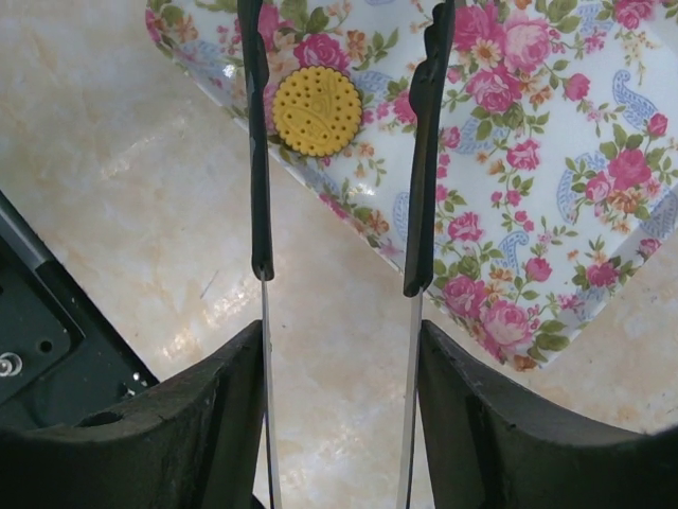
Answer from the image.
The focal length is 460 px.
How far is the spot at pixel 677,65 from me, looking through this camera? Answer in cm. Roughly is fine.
approximately 26 cm
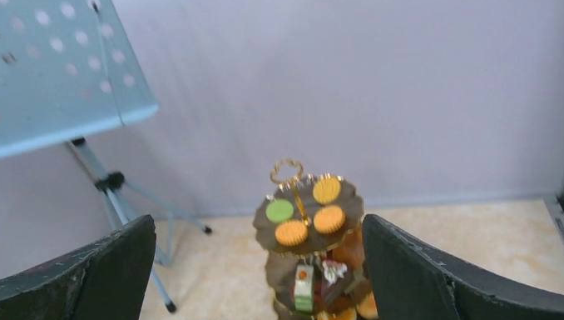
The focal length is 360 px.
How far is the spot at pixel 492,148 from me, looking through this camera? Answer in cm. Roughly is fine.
approximately 76 cm
